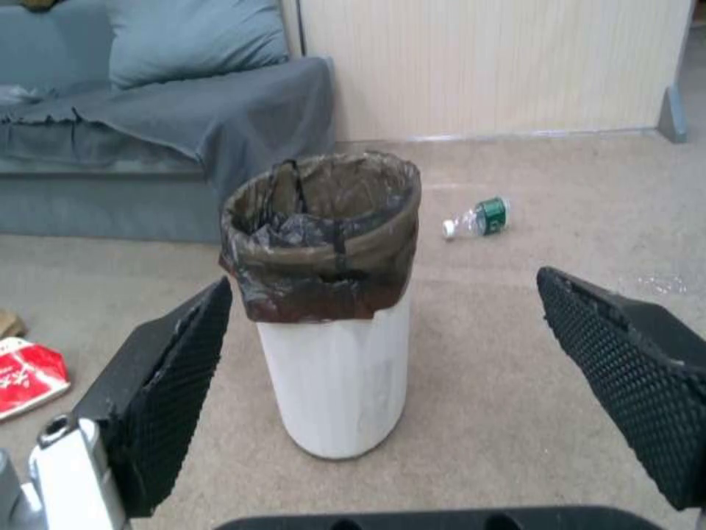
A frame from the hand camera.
distant one of the point at 212,261, the point at 564,124 = the point at 564,124
distant one of the point at 543,124, the point at 628,193 = the point at 543,124
distant one of the point at 207,448, the point at 88,26 = the point at 88,26
